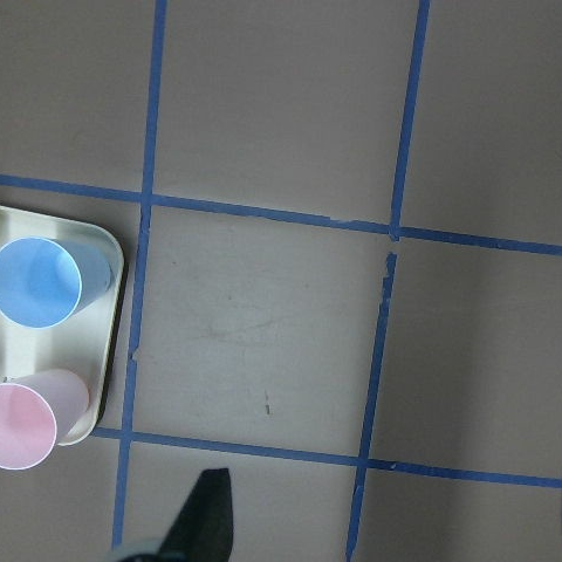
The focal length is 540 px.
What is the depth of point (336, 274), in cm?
53.0
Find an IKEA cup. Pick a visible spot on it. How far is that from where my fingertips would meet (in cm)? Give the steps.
Where the fingertips would meet: pixel (393, 477), depth ≈ 16.0 cm
IKEA cup: pixel (46, 280), depth ≈ 49.9 cm
Forward = object depth − fingertip depth = 49.9 − 16.0 = 33.9 cm
Right of the fingertips ≈ -29.6 cm
Down from the fingertips ≈ -5.8 cm
Total distance = √(forward² + right² + down²) = √(33.9² + (-29.6)² + (-5.8)²) = 45.4 cm
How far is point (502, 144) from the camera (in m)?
0.52
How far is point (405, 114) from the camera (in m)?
0.51
